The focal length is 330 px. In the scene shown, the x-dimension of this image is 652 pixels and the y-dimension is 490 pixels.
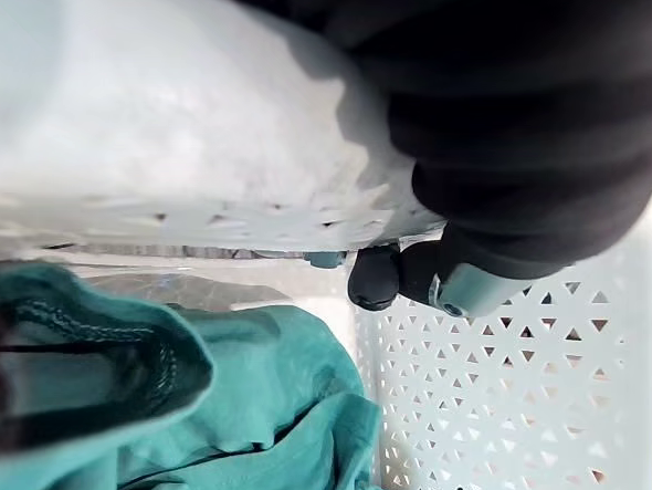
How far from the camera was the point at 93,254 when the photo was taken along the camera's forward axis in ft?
0.450

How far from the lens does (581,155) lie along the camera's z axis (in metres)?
0.046

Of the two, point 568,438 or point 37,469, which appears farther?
point 568,438

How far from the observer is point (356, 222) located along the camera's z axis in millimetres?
101

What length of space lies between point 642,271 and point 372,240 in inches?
3.48

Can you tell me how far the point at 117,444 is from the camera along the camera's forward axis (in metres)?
0.093

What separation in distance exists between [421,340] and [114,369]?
0.506ft

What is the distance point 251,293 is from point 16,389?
0.109 m

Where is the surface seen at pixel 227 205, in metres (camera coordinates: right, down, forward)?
(-0.021, -0.008, 0.072)

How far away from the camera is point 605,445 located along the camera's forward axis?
12.0 cm

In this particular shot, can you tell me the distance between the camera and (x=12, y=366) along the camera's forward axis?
0.093 m

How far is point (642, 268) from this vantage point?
0.104m

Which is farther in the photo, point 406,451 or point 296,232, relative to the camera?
point 406,451

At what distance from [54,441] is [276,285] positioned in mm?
126

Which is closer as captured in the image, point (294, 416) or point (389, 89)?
point (389, 89)

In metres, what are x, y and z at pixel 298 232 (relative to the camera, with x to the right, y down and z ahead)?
(-0.008, -0.004, 0.099)

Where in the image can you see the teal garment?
(252, 424)

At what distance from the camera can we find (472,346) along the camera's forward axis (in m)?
0.166
